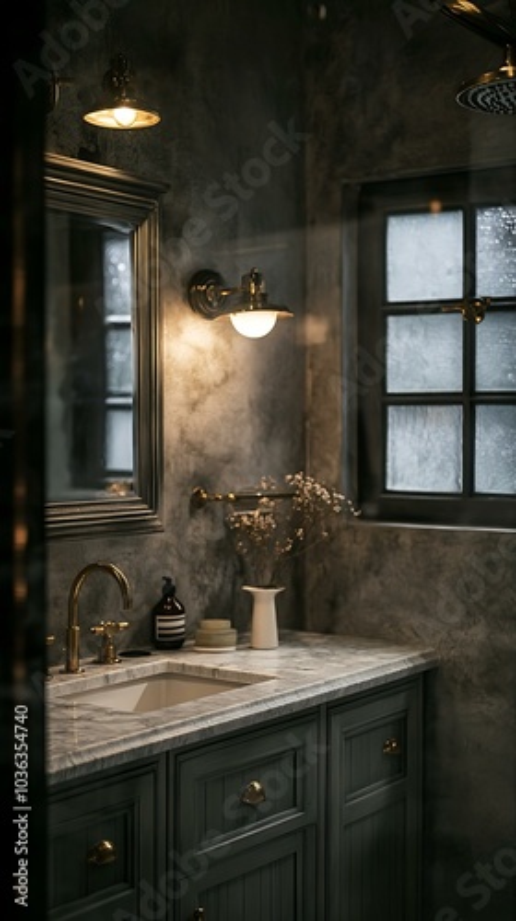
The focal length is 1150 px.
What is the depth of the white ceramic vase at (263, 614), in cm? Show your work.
Edges: (263, 587), (260, 650)
True size ≈ 15.0 cm
Apparent size = √((263 - 260)² + (650 - 587)²) = 63 px
Distance from the camera = focal length · true size / apparent size = 1150 · 15.0 / 63 = 273.8 cm
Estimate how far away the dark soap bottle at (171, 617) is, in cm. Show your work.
Edges: (169, 577), (169, 650)
True size ≈ 16.7 cm
Apparent size = 650 - 577 = 73 px
Distance from the camera = focal length · true size / apparent size = 1150 · 16.7 / 73 = 263.1 cm
